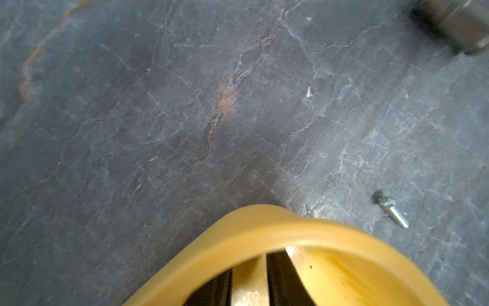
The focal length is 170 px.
For alignment with the thin grey screw, the direction of travel is right.
Counting only the direction the gripper points, the thin grey screw is ahead of the jaw tips by 22 mm.
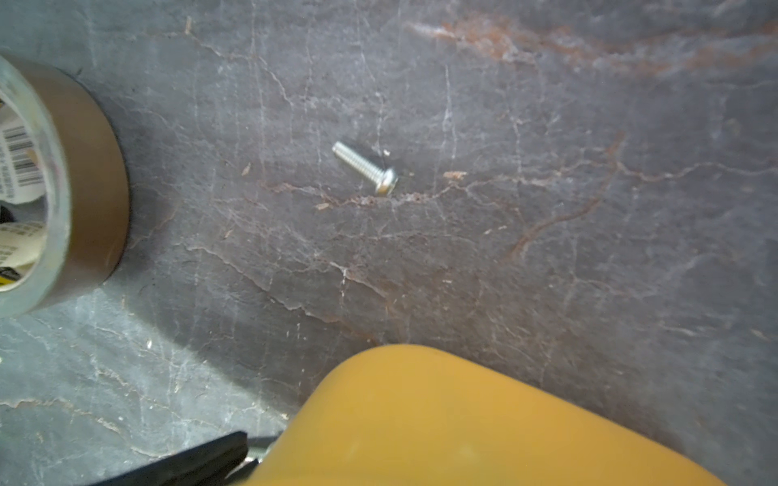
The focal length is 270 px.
For alignment with the tape roll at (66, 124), the direction of travel is left.
Counting only the direction the gripper points, the tape roll is ahead of the jaw tips by 42 mm.
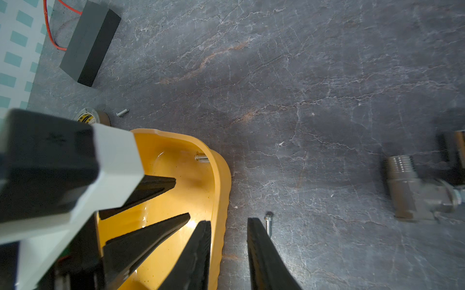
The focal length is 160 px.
For alignment with the screw at (268, 218), the direction of travel is right.
Counting only the direction the gripper points, the screw at (268, 218) is ahead of the jaw tips by 70 mm.
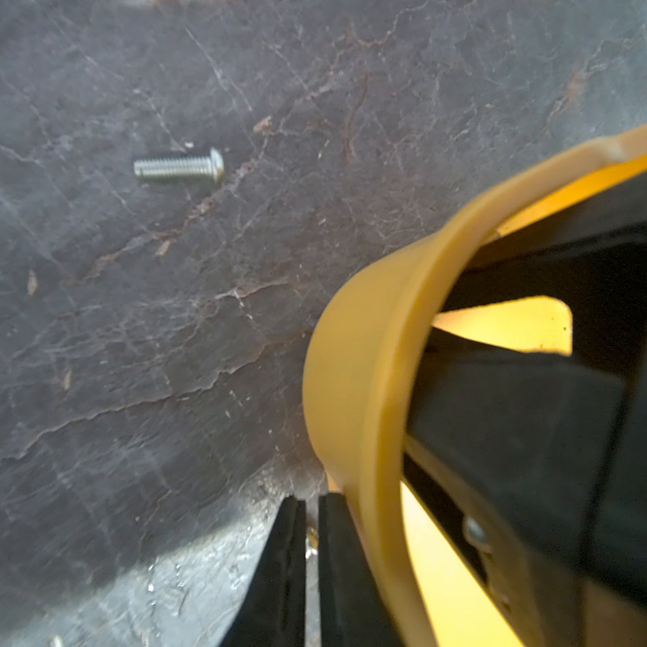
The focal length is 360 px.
For alignment with the thin grey screw at (159, 167), the direction of travel is left.
Counting only the direction the gripper points, the thin grey screw at (159, 167) is ahead of the jaw tips by 48 mm.
